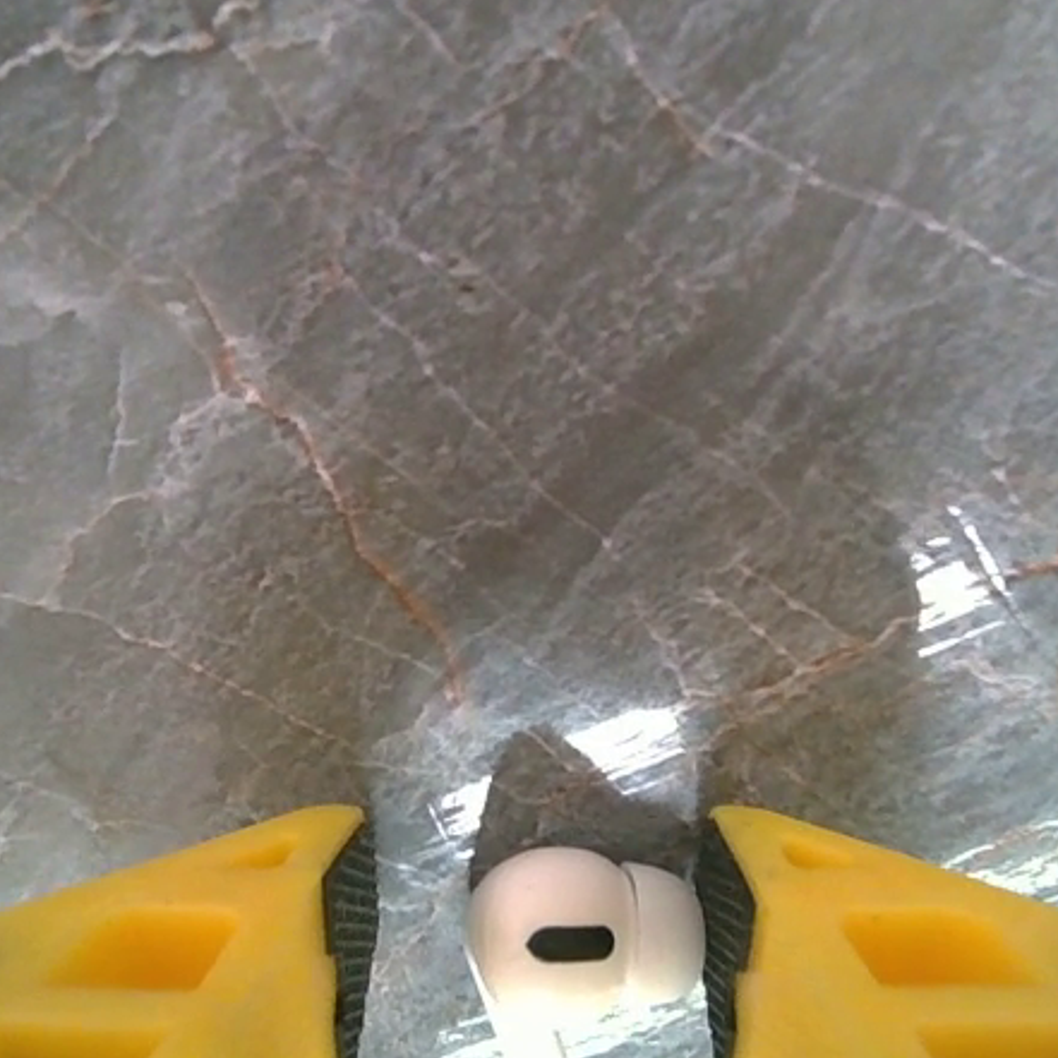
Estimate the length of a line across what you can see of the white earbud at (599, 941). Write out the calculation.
Physical span ≈ 2.2 cm
Opposite edges: (481, 993), (697, 900)
Span in pixels = sqrt((697 - 481)^2 + (993 - 900)^2) = 235 px
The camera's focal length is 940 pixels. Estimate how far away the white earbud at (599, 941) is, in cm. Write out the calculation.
Distance = focal length * physical span / span in pixels = 940 * 2.2 / 235 = 8.8 cm
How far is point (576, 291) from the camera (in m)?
0.072
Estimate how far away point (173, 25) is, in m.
0.065
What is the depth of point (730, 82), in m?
0.065
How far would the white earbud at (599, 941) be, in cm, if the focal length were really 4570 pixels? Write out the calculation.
Distance = focal length * physical span / span in pixels = 4570 * 2.2 / 235 = 42.8 cm
